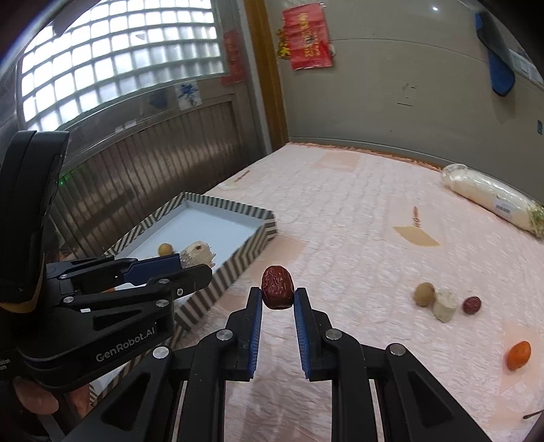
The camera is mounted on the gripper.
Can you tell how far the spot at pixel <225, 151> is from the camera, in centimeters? The camera is separated from the spot at pixel <225, 151> by 63.8 centimeters.
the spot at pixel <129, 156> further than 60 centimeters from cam No.
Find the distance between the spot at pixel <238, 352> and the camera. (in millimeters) The spot at pixel <238, 352> has a depth from the camera of 77 millimeters.
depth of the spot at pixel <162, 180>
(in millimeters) From where the picture was taken, the spot at pixel <162, 180> is about 487 millimeters away.
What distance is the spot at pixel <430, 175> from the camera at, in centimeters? In this image, the depth of the spot at pixel <430, 175> is roughly 38.5 centimeters.
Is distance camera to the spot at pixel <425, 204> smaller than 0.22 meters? No.
